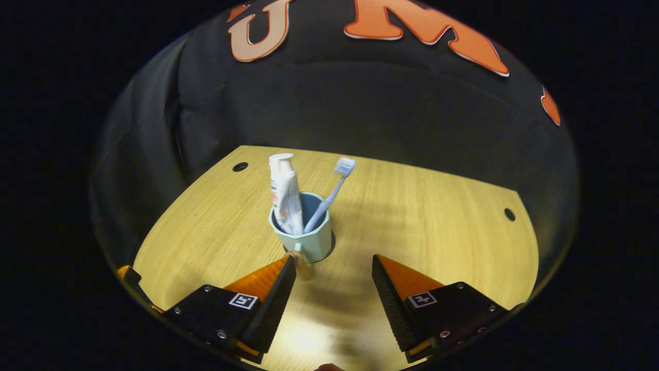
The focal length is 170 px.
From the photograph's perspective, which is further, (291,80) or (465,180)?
(465,180)

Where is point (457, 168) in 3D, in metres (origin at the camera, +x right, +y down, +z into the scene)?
(0.340, -0.064, 0.340)

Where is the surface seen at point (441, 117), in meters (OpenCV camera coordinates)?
(0.236, -0.175, 0.257)

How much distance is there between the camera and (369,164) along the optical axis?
0.434 metres

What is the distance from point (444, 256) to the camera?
0.253 m

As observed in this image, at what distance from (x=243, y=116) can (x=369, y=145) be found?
16.47 inches

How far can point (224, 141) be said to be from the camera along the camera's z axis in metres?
0.580

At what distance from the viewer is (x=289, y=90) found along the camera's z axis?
1.074 ft

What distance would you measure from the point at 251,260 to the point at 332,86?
43.9 centimetres

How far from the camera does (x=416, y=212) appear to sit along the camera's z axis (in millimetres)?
334

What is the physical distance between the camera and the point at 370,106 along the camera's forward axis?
12.10 inches

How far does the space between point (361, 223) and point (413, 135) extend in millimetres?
255

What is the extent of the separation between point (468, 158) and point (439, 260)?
28.9cm

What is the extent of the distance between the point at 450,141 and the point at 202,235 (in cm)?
64.5

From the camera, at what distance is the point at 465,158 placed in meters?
0.305

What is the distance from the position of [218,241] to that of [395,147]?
49.1 cm

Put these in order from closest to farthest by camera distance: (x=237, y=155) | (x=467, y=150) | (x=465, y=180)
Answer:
(x=467, y=150) → (x=465, y=180) → (x=237, y=155)

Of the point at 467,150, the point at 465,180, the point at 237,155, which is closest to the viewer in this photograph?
the point at 467,150

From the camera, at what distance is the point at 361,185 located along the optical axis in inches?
15.45

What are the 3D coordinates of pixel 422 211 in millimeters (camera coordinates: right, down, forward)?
(213, 56, 336)

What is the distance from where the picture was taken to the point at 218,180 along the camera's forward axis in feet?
1.485

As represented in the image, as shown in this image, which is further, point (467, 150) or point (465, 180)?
point (465, 180)
